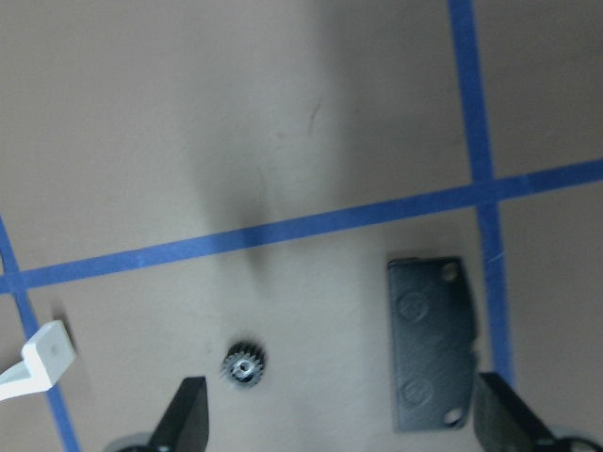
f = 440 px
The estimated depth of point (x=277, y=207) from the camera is 0.21 meters.
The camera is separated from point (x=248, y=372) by 0.22 meters.
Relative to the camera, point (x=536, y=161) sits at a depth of 0.20 meters.
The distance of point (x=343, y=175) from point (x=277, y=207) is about 0.04 meters.
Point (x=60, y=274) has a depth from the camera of 0.23 meters.
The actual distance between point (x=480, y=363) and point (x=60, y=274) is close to 0.22 meters.
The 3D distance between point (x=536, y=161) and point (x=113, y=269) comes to 0.21 meters.
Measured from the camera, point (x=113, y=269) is 0.22 meters away.
